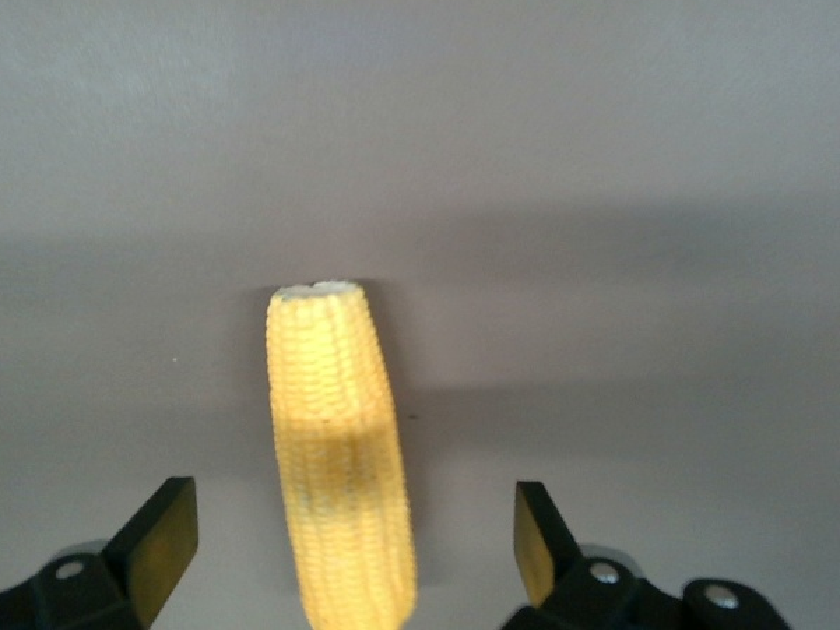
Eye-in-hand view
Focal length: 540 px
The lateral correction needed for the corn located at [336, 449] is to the left.
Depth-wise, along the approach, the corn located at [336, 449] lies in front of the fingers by 3 cm.
